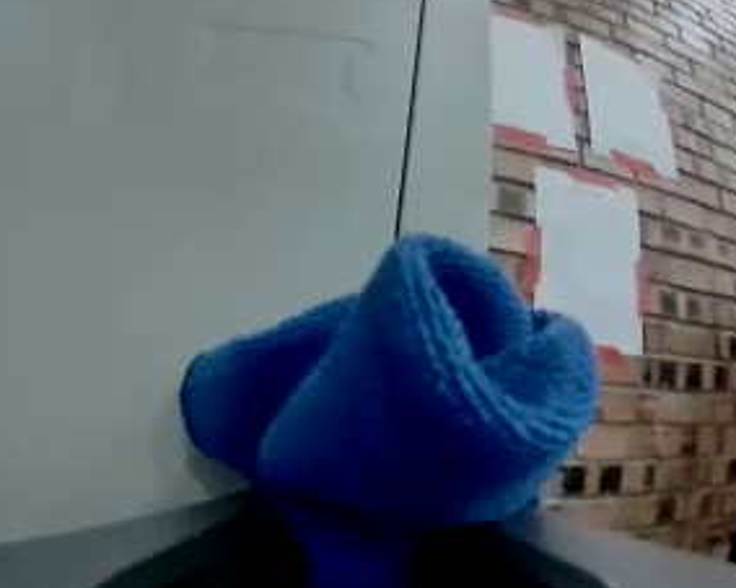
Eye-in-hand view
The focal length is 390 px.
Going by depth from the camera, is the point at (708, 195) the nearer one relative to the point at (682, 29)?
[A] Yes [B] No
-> [A]
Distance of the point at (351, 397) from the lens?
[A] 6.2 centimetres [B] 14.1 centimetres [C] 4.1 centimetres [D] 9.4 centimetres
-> [A]
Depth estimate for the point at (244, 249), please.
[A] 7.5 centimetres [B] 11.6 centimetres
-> [B]
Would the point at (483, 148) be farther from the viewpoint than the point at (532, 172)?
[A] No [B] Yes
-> [A]
